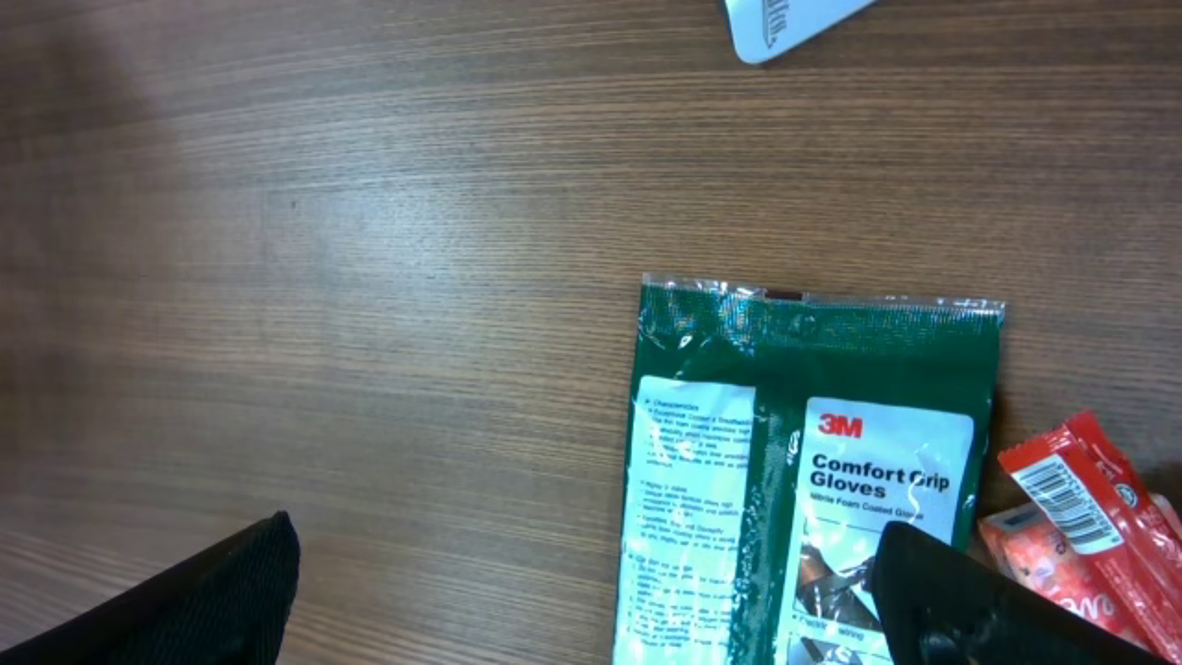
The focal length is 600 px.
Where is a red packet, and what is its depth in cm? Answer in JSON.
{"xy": [1053, 468], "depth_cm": 20.2}
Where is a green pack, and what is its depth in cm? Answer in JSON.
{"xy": [815, 398], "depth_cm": 23.7}
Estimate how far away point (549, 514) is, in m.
0.285
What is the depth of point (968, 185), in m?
0.234
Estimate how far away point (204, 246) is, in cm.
33.5
